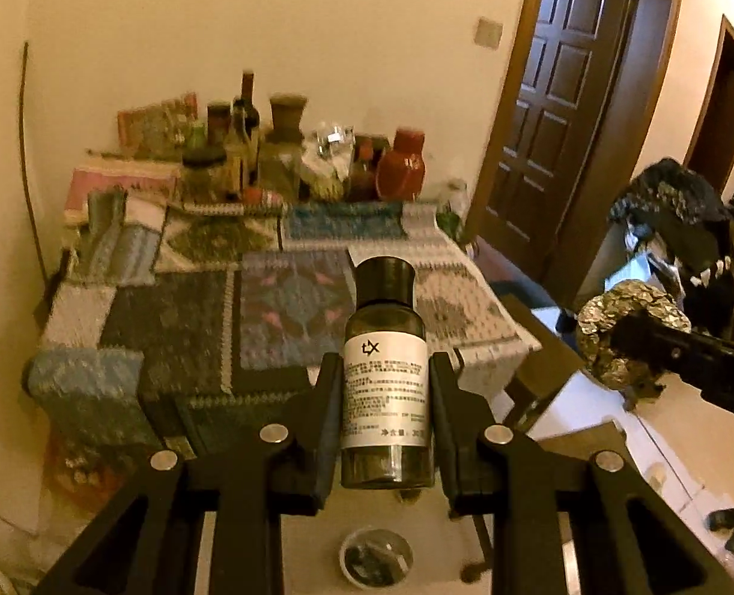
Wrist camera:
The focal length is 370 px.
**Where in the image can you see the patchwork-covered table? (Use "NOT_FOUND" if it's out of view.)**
(x=267, y=318)

